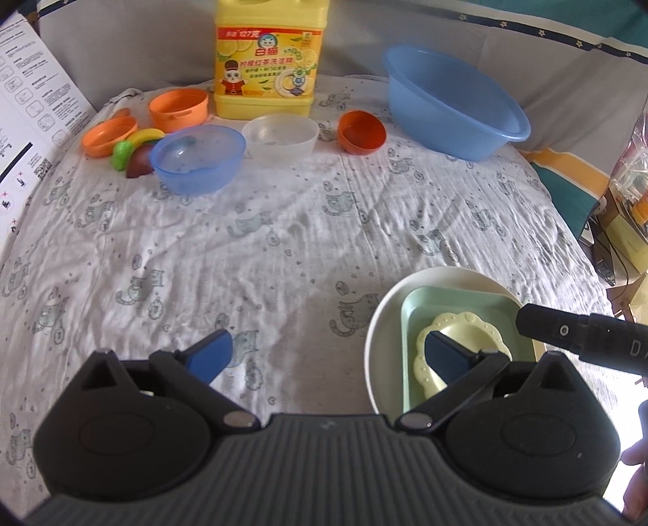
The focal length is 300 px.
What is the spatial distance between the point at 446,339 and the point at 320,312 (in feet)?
0.452

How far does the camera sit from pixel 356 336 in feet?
0.781

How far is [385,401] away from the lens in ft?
0.641

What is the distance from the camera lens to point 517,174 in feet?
1.491

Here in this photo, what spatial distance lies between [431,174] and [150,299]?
372 millimetres

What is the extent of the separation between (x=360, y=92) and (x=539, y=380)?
20.73 inches

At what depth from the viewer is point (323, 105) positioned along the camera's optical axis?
0.448 m

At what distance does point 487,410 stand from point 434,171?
39.6 centimetres

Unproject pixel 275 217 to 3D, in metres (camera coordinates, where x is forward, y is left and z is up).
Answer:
(0.300, 0.052, 0.043)

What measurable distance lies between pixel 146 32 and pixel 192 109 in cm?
26.9

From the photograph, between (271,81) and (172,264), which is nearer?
(172,264)

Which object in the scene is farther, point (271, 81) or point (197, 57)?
point (197, 57)

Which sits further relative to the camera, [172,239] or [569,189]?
[569,189]

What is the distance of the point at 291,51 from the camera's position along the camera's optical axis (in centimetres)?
32.6

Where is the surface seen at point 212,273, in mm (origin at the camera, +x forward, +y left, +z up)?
(250, 100, -12)

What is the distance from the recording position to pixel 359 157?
385 mm

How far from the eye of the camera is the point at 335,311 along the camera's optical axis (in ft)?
0.816

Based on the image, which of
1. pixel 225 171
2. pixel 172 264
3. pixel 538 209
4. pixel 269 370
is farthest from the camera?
pixel 538 209

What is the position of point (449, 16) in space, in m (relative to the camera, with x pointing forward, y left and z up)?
(0.383, -0.225, 0.447)

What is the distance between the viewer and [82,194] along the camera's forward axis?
0.280 meters

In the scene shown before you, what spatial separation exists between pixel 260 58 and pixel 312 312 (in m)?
0.331

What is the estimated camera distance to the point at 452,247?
12.45 inches

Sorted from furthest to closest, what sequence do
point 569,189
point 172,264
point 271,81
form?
point 569,189 → point 271,81 → point 172,264
